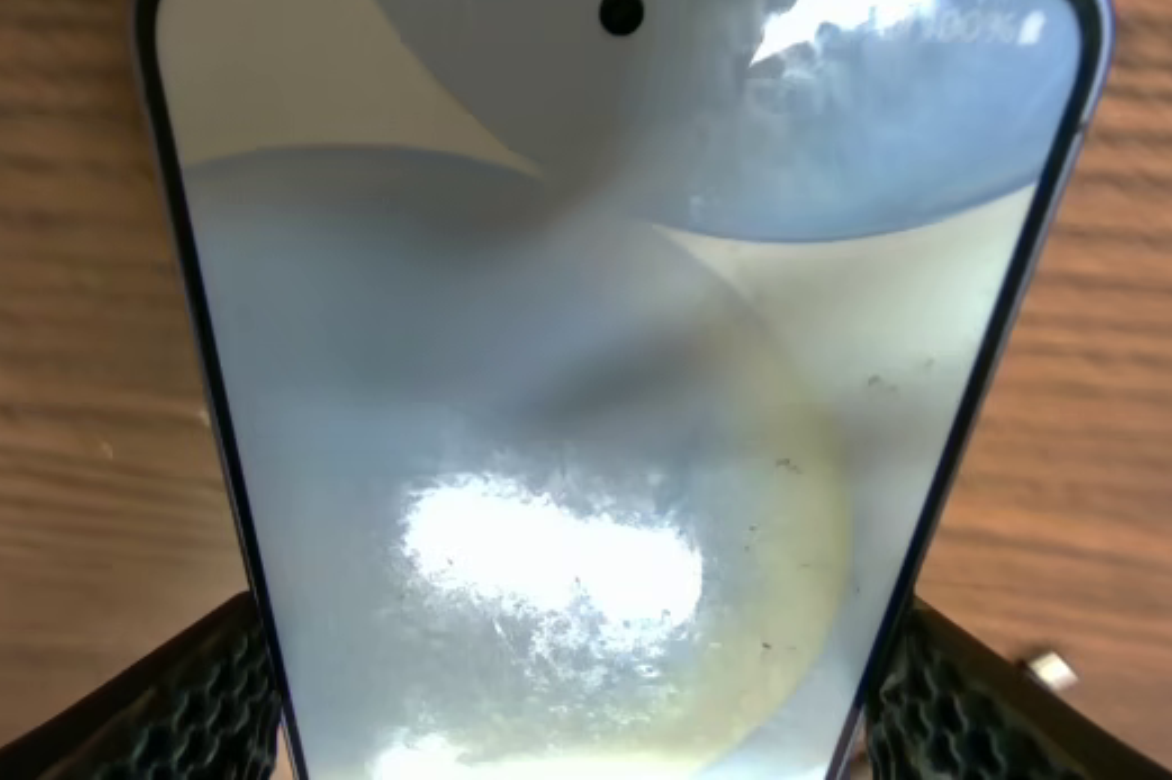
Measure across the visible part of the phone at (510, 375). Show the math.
True size ≈ 7.3 cm
Endpoints: (205, 375), (988, 375)
Apparent size = 988 − 205 = 783 px
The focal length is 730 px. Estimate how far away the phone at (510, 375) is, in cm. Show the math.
Depth = focal length × true size ÷ apparent size = 730 × 7.3 ÷ 783 = 6.8 cm
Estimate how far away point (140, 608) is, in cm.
15.2
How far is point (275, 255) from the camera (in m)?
0.064
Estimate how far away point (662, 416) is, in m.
0.070
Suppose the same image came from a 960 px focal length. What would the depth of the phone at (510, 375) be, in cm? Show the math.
Depth = focal length × true size ÷ apparent size = 960 × 7.3 ÷ 783 = 9.0 cm
